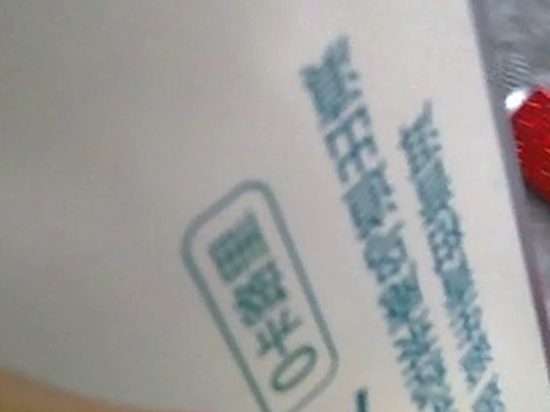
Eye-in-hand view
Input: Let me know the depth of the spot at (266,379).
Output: The spot at (266,379) has a depth from the camera of 5.4 cm.
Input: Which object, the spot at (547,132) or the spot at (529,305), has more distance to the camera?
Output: Seen from the camera, of the spot at (547,132) and the spot at (529,305) the further one is the spot at (547,132).
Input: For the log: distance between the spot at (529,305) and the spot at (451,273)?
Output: The spot at (451,273) lies at a distance from the spot at (529,305) of about 1.3 cm.
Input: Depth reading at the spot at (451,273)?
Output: Looking through the camera, the spot at (451,273) is about 6.1 cm away.
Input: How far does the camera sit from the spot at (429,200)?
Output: The distance from the camera to the spot at (429,200) is 5.9 cm.
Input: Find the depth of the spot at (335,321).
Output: The distance between the lens and the spot at (335,321) is 5.6 cm.
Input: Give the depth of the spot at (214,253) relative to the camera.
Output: The z-distance from the camera to the spot at (214,253) is 5.1 cm.
